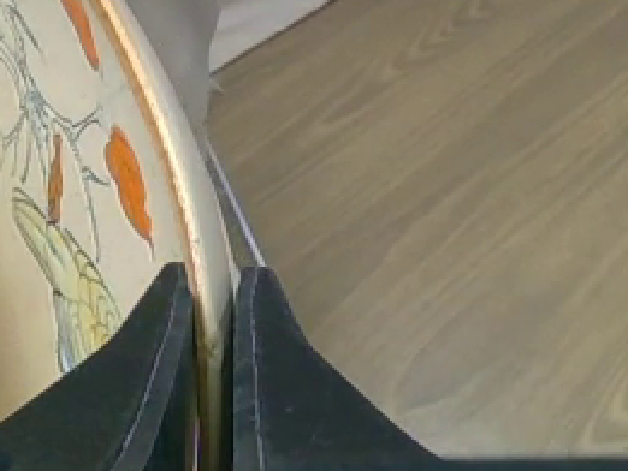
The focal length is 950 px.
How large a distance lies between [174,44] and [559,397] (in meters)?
0.257

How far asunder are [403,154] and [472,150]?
1.48 inches

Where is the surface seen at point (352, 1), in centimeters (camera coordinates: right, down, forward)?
(2.3, -14.4, 57.0)

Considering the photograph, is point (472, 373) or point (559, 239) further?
point (559, 239)

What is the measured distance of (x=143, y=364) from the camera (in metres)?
0.102

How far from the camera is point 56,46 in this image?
7.21 inches

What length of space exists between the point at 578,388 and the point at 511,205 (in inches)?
4.01

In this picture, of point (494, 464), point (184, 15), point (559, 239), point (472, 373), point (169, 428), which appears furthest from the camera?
point (559, 239)

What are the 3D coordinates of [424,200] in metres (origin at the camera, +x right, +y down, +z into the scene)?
(0.056, -0.019, 0.489)

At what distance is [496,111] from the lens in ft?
1.719

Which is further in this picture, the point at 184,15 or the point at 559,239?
the point at 559,239

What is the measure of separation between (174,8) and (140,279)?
0.123 meters

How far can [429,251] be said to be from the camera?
472mm

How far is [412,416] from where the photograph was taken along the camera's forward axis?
16.72 inches

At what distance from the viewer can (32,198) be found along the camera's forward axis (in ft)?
0.662

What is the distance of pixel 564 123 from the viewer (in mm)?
521

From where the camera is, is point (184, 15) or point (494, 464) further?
point (184, 15)

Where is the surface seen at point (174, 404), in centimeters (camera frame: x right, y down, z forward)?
(-1.4, 1.7, 9.6)

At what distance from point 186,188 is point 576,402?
33.9 centimetres

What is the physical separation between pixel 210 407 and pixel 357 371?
0.318 meters

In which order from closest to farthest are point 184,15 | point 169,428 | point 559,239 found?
1. point 169,428
2. point 184,15
3. point 559,239

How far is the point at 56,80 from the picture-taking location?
185mm

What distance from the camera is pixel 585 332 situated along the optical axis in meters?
0.451
